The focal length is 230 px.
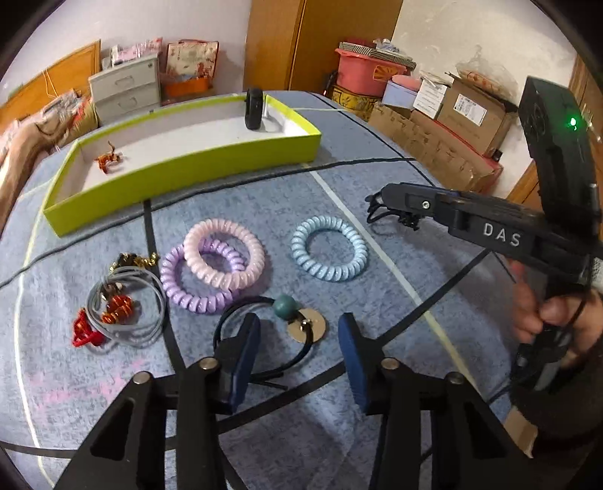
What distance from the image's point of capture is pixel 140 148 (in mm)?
209

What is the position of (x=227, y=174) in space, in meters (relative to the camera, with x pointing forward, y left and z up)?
(0.191, 0.063, 0.076)

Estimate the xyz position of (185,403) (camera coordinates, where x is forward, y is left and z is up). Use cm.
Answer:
(5.3, 3.3, -4.3)

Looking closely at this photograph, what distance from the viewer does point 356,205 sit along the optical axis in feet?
0.652

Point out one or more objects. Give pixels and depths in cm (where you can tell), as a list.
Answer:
- light blue spiral hair tie (330, 248)
- gold disc (316, 326): 12.5 cm
- pale pink spiral hair tie (224, 253)
- lilac spiral hair tie (196, 287)

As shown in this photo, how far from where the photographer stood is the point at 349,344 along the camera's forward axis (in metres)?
0.094

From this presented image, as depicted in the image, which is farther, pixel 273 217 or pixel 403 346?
pixel 273 217

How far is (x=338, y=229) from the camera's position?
173 millimetres

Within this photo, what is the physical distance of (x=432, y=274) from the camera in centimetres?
16.6

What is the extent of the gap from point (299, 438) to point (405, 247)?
15.9 cm

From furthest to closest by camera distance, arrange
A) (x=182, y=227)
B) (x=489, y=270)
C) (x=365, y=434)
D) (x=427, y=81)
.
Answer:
(x=427, y=81)
(x=489, y=270)
(x=182, y=227)
(x=365, y=434)

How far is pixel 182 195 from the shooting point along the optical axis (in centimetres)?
17.2

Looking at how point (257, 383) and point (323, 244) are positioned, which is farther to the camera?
point (323, 244)

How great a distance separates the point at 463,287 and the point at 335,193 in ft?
0.474

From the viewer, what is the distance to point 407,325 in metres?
0.137

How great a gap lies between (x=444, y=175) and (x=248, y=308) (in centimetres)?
65.4

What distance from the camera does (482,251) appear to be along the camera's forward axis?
19.8 centimetres

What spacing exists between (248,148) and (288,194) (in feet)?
0.175
